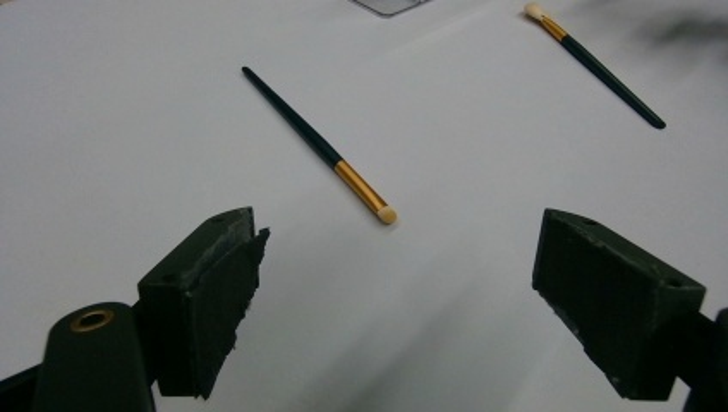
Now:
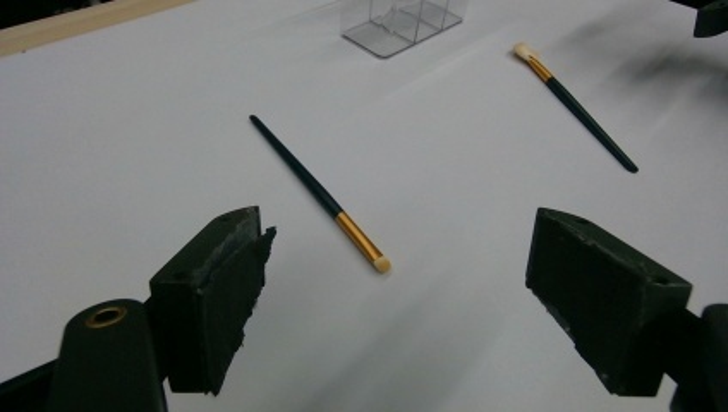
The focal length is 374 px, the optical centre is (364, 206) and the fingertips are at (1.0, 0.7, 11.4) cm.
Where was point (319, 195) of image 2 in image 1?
[318, 145]
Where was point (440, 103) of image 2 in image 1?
[448, 60]
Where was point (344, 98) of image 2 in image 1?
[344, 54]
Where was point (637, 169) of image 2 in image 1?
[665, 124]
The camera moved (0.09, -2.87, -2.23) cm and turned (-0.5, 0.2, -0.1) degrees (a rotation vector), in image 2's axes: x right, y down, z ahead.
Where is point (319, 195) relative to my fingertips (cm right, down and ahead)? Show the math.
Same point in image 1: (318, 145)
Lens distortion: small
Corrected for the turn = (318, 145) rotated by (0.5, -0.2, 0.1) degrees = (317, 142)
Disparity in y = 142 - 195 = -53 px
Pixels from centre = 142 - 206 = -64 px
Depth = (focal length * move down - pixels from centre * move ahead) / disparity = (374 * (-2.87) - (-64) * (-2.23)) / (-53) = (-1073.38 - 142.72) / (-53) = -1216.1 / (-53) = 22.9 cm
Right of the camera = (x - centre x) * depth / focal length = (319 - 364) * 22.9 / 374 = -2.8 cm
Down from the camera = (y - centre y) * depth / focal length = (195 - 206) * 22.9 / 374 = -0.7 cm
Offset = (right, down, depth) - fingertips = (-2.8, -0.7, 22.9) - (1.0, 0.7, 11.4) = (-3.8, -1.4, 11.5) cm
Between the fingers? no
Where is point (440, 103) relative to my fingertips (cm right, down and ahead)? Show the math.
Same point in image 1: (448, 60)
Lens distortion: small
Corrected for the turn = (448, 60) rotated by (0.5, -0.2, 0.1) degrees = (447, 56)
Disparity in y = 56 - 103 = -47 px
Pixels from centre = 56 - 206 = -150 px
Depth = (focal length * move down - pixels from centre * move ahead) / disparity = (374 * (-2.87) - (-150) * (-2.23)) / (-47) = (-1073.38 - 334.5) / (-47) = -1407.88 / (-47) = 30.0 cm
Right of the camera = (x - centre x) * depth / focal length = (440 - 364) * 30.0 / 374 = 6.1 cm
Down from the camera = (y - centre y) * depth / focal length = (103 - 206) * 30.0 / 374 = -8.3 cm
Offset = (right, down, depth) - fingertips = (6.1, -8.3, 30.0) - (1.0, 0.7, 11.4) = (5.1, -9.0, 18.6) cm
Between the fingers? no
